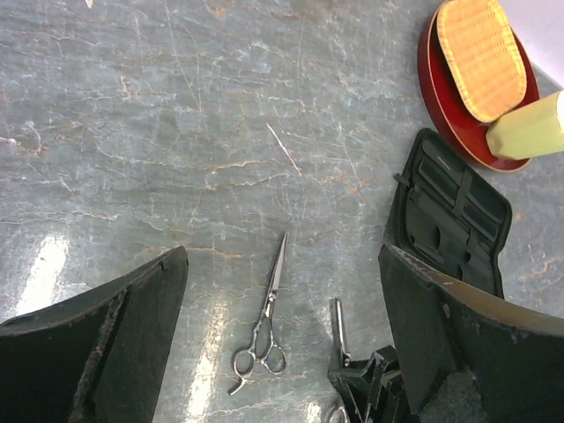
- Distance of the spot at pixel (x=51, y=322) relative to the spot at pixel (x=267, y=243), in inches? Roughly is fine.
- Just about 12 in.
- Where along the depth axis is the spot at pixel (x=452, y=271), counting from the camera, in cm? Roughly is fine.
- Depth: 45 cm.
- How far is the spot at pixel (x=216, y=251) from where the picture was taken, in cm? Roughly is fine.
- 34 cm or so.
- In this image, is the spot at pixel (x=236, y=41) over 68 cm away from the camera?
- No
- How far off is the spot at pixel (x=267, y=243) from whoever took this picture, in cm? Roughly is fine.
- Its depth is about 37 cm.
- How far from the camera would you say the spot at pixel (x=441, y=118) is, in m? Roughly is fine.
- I'd say 0.50 m.
